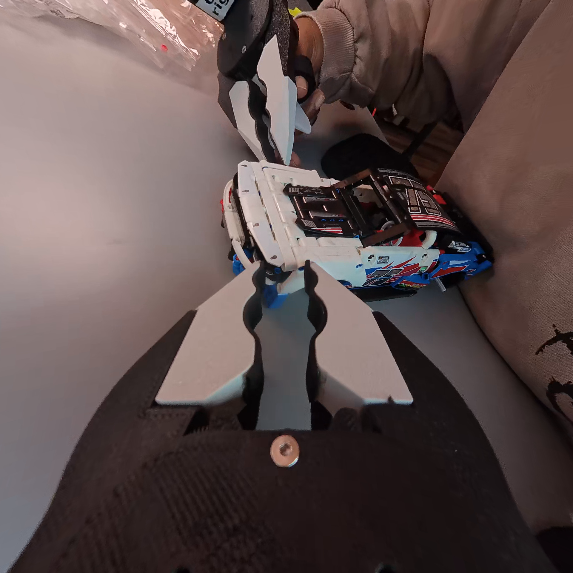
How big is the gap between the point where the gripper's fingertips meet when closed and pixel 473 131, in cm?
28.5

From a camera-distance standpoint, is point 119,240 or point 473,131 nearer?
point 119,240

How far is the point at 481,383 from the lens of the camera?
22.1 centimetres

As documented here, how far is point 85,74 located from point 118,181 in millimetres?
155

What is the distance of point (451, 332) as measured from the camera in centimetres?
24.3

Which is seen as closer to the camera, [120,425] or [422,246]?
[120,425]

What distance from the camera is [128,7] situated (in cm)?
27.1

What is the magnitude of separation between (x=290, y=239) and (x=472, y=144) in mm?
265

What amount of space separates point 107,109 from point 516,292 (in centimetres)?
42.9

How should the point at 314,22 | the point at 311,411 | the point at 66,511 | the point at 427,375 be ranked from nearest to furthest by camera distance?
the point at 66,511 < the point at 427,375 < the point at 311,411 < the point at 314,22

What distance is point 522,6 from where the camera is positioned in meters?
0.237

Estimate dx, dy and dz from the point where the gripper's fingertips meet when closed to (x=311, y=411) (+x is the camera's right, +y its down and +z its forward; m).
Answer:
(0.016, 0.095, 0.001)

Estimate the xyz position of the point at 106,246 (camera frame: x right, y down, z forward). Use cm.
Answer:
(-12.1, -2.7, 16.1)

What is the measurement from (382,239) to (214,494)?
179 millimetres

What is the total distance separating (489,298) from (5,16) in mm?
579

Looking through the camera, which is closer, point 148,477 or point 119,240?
point 148,477

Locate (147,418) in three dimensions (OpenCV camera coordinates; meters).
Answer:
(-0.034, 0.033, 0.059)

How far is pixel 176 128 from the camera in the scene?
0.253m

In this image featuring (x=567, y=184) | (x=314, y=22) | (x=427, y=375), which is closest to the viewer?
(x=427, y=375)

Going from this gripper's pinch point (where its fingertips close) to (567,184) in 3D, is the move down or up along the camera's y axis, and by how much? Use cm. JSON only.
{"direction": "up", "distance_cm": 6.7}

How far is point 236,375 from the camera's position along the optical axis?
0.069 metres

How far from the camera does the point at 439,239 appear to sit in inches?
8.37

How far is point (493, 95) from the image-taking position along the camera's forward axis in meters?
0.251

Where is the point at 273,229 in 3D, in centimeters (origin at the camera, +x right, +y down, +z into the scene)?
(-0.9, -3.8, 16.0)

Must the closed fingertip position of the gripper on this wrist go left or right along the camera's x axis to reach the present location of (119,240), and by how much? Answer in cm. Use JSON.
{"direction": "left", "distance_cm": 11.6}

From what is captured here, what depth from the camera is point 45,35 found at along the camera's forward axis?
0.252 metres

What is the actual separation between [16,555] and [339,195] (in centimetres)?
25.3
